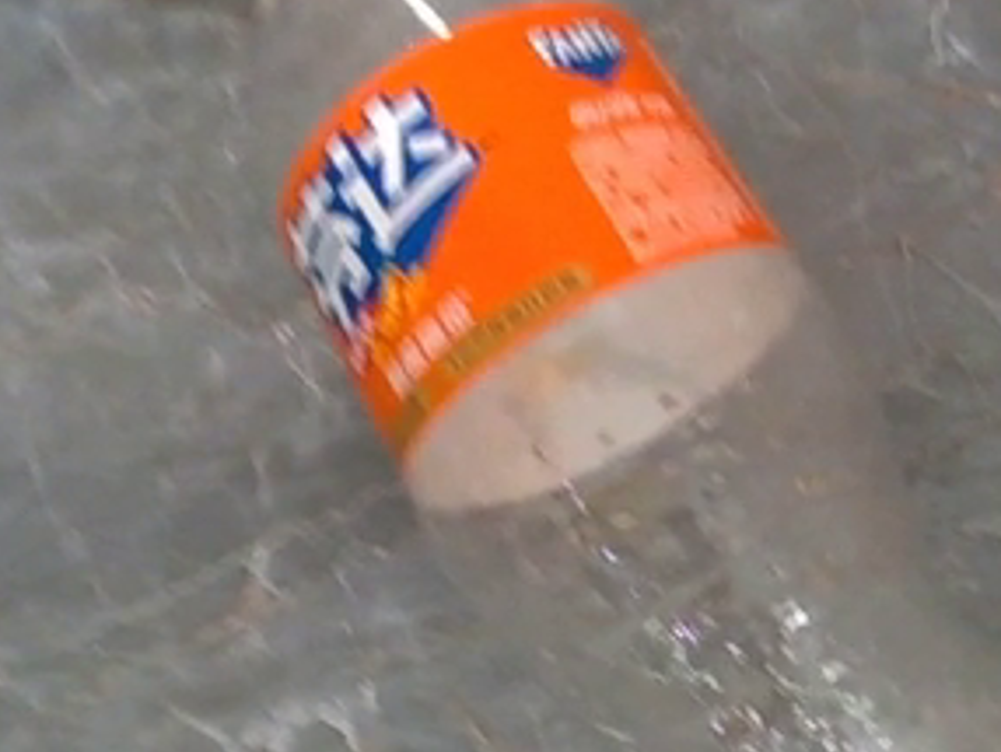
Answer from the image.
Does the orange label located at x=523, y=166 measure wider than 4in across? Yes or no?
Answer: No
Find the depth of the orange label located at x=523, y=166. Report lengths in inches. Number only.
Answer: 7.5
